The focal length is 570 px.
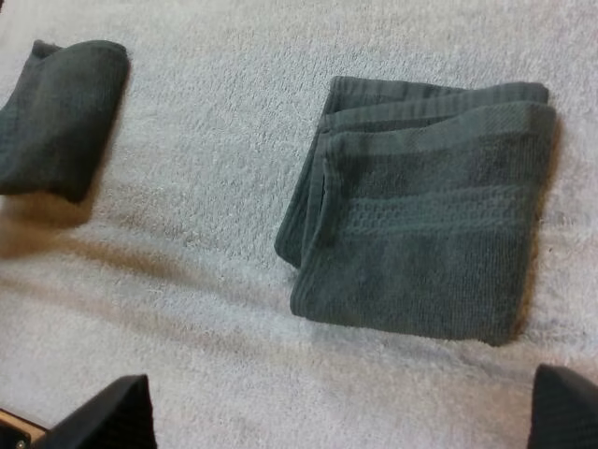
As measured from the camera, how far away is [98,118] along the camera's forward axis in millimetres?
485

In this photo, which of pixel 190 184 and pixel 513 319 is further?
pixel 190 184

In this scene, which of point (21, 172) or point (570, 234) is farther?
point (21, 172)

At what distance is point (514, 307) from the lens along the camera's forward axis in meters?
0.297

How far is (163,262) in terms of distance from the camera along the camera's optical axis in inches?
17.01

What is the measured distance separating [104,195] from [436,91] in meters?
0.291

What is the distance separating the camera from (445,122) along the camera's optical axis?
0.342 metres

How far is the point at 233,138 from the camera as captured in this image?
0.431 metres

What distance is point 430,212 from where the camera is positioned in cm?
33.1

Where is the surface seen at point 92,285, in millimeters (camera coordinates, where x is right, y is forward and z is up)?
(-172, 463, -42)

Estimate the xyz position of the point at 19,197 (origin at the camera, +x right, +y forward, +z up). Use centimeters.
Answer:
(-27.1, 54.2, 3.4)

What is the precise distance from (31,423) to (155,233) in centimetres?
18.2

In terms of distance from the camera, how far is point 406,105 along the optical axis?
357 mm

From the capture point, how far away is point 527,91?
0.322 m

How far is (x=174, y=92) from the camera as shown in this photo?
0.478 metres

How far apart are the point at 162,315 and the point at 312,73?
0.207 m

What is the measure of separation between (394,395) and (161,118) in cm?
29.7

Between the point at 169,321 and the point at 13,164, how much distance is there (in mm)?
214

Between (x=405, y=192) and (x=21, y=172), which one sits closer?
(x=405, y=192)

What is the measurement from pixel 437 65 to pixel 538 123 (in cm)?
7.9

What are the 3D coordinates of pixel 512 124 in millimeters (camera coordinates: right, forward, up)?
(116, 321, 61)
